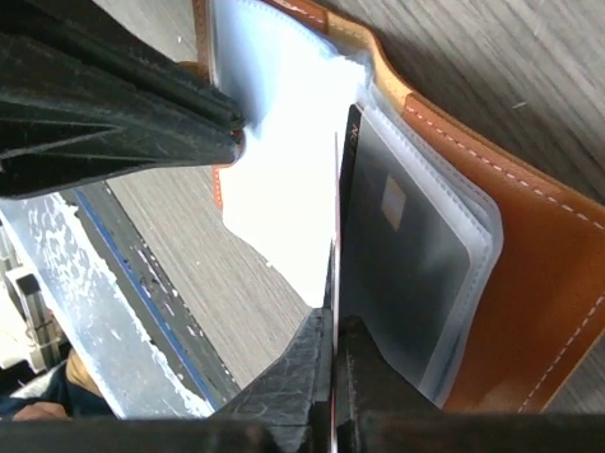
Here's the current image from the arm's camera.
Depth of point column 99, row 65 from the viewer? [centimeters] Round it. 16 centimeters.
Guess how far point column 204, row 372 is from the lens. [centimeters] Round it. Roughly 38 centimeters from the viewpoint.
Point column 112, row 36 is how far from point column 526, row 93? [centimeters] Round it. Approximately 11 centimeters.
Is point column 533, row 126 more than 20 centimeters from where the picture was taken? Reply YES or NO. NO
